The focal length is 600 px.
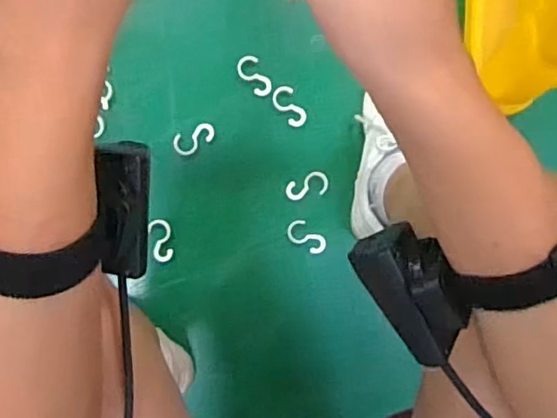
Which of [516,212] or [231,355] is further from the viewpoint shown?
[231,355]

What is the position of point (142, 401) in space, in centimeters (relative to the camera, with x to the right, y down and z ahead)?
(-8.4, 11.9, 36.5)

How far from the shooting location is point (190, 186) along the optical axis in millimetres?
859

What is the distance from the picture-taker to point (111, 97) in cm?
84.1

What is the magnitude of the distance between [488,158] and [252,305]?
0.676 metres

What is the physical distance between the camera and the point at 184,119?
854 mm

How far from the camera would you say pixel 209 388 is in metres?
0.887

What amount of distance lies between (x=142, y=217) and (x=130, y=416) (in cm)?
12.4

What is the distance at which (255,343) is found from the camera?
0.895m

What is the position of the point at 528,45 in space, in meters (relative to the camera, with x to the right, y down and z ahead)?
(0.281, -0.183, 0.693)

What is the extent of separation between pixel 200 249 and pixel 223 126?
0.590 ft

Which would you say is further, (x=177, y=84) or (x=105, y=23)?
(x=177, y=84)

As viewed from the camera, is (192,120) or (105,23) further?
(192,120)

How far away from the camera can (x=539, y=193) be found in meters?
0.253

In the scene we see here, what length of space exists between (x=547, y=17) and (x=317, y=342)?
518 millimetres

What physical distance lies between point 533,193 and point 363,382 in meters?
0.682

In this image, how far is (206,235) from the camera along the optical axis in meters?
0.869

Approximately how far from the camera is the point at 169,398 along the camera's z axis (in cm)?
39.6

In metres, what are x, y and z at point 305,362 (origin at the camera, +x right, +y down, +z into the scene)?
(0.040, 0.229, 0.895)

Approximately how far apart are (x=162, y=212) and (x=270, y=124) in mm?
198

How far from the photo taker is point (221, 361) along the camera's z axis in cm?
89.0
